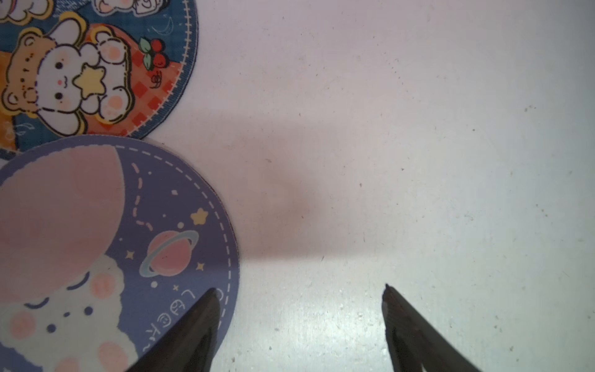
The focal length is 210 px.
In the real scene, the spot at pixel 53,169 and the spot at pixel 454,15 are separated by 32.5 cm, point to point.
From the viewpoint of this photo, the spot at pixel 335,86 is 16.3 cm away.
The depth gap between the spot at pixel 65,349 and the farther spot at pixel 454,15 is 4.5 cm.
From where the picture was taken, the spot at pixel 53,169 is about 13.9 cm away.
Relative to the camera, the spot at pixel 321,206 sits at a depth of 15.6 cm.
The distance from the camera to the spot at pixel 333,197 comes out to 15.7 cm.
The spot at pixel 310,196 appears at a camera distance of 15.5 cm.
